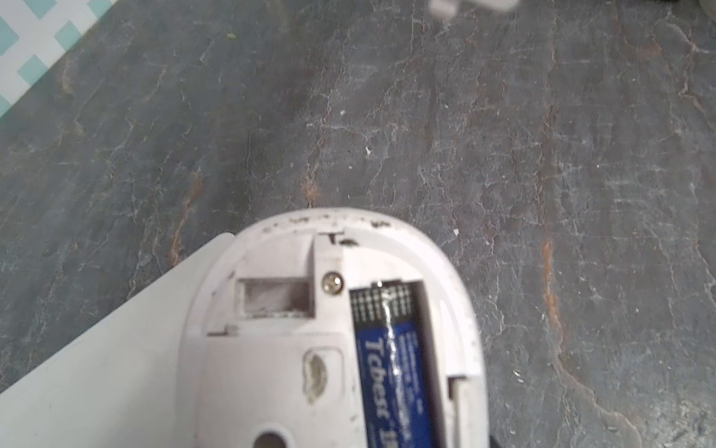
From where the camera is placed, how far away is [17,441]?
237 millimetres

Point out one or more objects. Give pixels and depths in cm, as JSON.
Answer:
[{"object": "white mouse", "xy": [329, 387], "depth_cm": 6.9}, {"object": "blue battery", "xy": [402, 407], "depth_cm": 7.0}]

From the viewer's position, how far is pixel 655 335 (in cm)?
23.7

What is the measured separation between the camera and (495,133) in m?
0.320

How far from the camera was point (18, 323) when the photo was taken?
29.4 centimetres

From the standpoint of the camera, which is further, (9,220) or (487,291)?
(9,220)

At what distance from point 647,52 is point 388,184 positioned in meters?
0.225

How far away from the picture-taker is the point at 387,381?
71 millimetres

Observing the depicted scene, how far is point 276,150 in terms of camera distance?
13.55 inches

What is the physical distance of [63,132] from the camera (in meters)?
0.395

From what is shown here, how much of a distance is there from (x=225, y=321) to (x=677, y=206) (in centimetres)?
30.2

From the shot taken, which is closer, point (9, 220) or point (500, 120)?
point (500, 120)

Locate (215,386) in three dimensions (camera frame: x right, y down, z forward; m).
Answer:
(-0.024, 0.026, 0.067)

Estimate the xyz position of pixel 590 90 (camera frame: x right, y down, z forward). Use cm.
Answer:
(17.4, -9.4, 32.8)

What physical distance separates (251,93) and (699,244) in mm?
350

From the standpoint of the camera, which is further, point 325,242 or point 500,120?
point 500,120

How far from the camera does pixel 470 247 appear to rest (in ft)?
0.908

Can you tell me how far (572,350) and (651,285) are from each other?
6.1 cm
